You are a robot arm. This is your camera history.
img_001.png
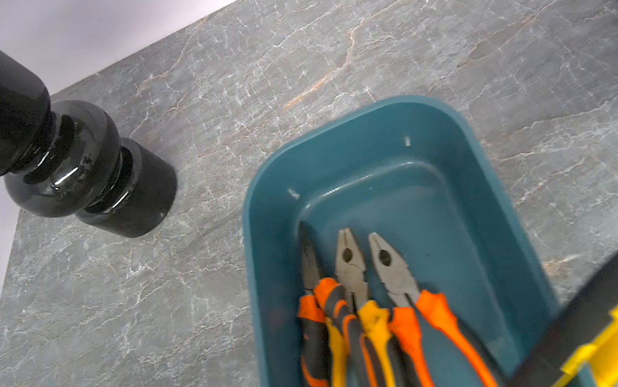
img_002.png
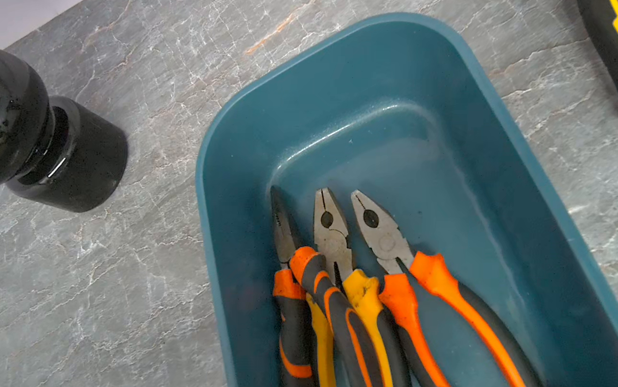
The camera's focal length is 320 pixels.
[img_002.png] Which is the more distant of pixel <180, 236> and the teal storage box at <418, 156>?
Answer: pixel <180, 236>
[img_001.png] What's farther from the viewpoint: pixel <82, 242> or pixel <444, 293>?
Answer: pixel <82, 242>
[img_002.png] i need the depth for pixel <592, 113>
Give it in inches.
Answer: about 7.4 inches
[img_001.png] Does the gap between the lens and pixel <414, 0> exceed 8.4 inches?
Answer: yes
